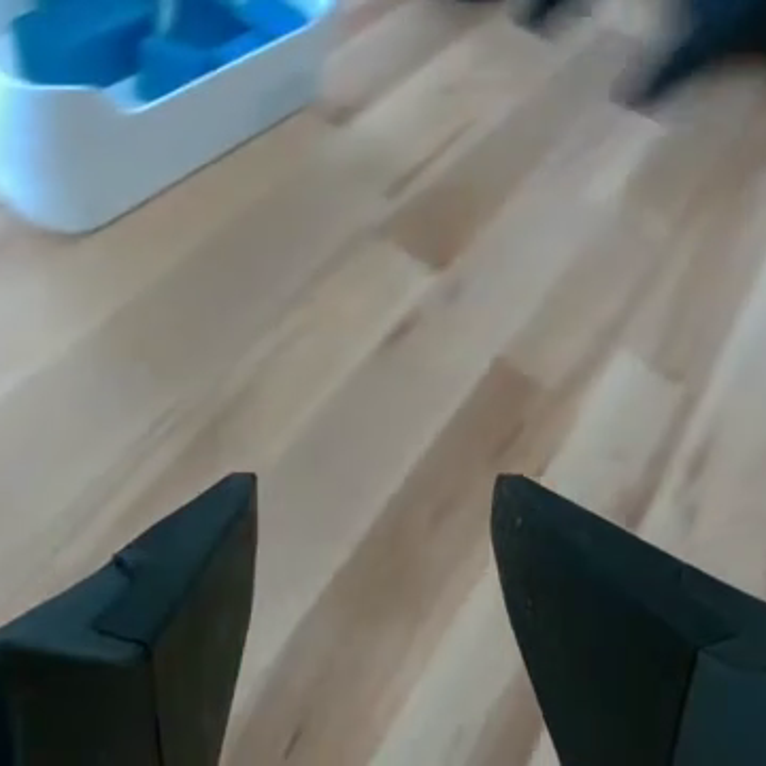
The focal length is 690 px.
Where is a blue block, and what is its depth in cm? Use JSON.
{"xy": [75, 39], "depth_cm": 31.1}
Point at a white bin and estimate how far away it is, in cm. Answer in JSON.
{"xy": [75, 150], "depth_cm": 25.5}
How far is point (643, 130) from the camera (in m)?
0.426
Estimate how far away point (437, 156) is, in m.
0.373
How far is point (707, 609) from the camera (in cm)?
6.6
